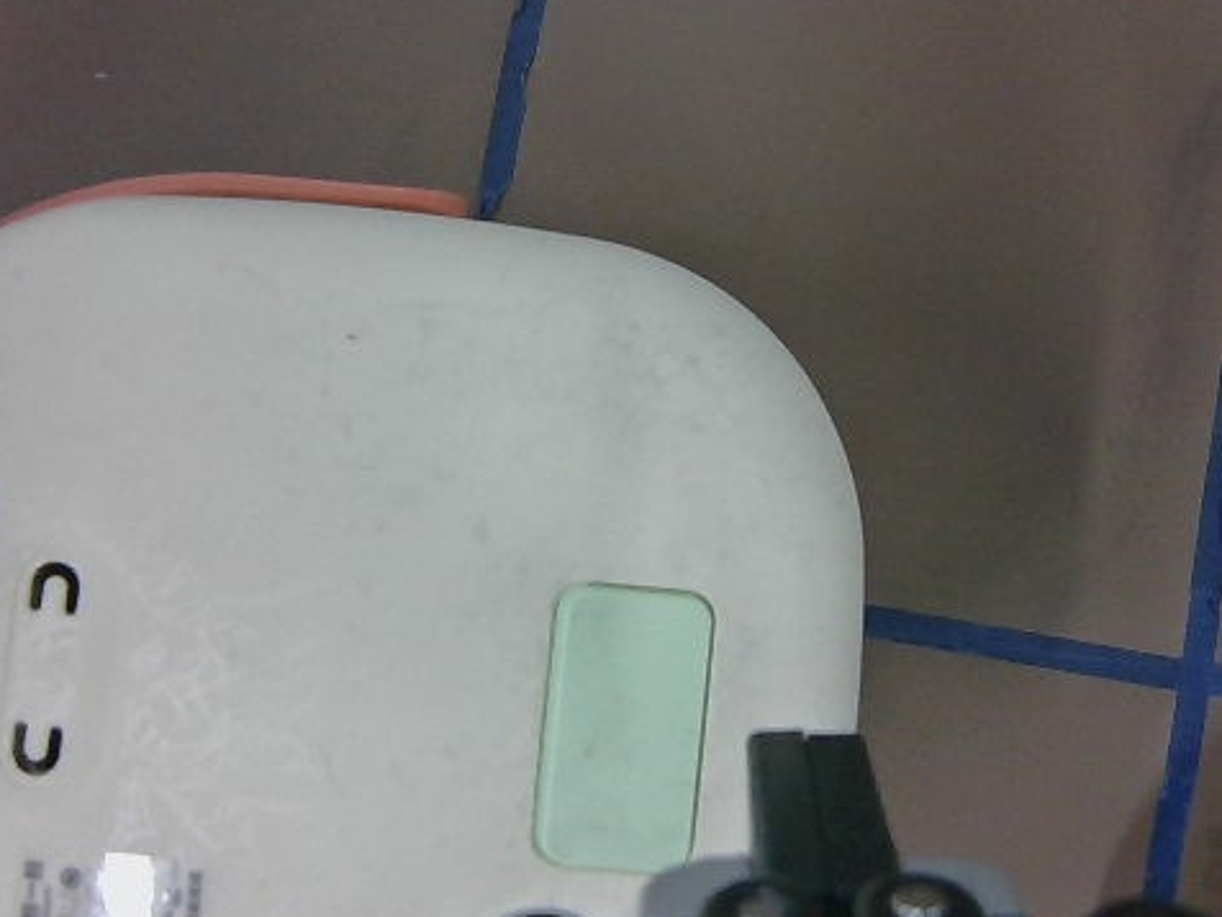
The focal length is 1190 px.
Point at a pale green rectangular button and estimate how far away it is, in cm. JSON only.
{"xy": [630, 723], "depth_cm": 19.1}
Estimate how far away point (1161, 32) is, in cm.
38.5
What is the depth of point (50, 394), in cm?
19.5
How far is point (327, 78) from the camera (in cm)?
38.8
